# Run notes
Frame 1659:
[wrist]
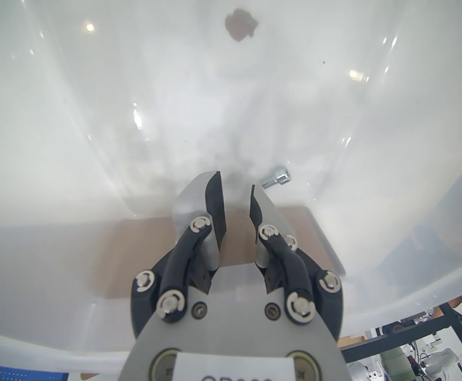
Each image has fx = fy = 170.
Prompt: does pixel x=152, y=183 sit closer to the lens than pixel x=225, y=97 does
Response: no

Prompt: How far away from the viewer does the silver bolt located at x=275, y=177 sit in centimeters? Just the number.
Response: 13.4

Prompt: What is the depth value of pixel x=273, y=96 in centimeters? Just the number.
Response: 9.6

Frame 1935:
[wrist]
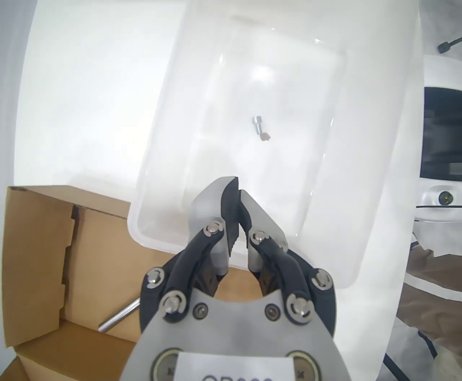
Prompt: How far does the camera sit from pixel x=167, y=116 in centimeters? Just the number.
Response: 22.0

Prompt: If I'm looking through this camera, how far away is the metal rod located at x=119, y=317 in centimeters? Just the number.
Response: 22.3

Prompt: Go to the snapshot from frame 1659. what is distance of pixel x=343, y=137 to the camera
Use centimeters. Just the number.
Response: 12.3

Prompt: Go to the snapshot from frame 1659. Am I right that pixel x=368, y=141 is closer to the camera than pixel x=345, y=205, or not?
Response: yes

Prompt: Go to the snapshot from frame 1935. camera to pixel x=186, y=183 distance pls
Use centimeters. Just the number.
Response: 22.7

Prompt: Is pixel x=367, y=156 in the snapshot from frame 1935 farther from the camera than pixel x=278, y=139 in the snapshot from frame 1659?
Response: yes

